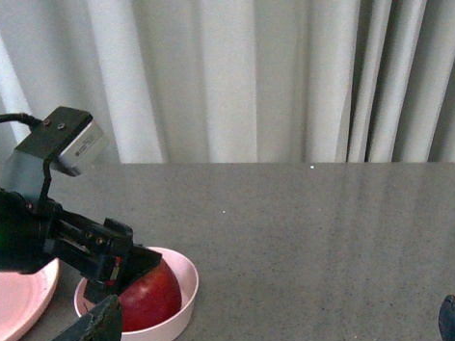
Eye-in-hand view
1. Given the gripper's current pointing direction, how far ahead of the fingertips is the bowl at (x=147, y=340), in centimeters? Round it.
18 cm
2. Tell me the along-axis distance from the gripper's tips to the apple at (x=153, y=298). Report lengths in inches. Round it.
8 in
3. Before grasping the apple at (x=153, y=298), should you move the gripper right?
no
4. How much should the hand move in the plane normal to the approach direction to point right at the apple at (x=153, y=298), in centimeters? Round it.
left 10 cm, down 17 cm
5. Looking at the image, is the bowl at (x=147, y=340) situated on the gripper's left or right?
left
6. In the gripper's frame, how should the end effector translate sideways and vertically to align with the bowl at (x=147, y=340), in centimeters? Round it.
left 10 cm, down 21 cm
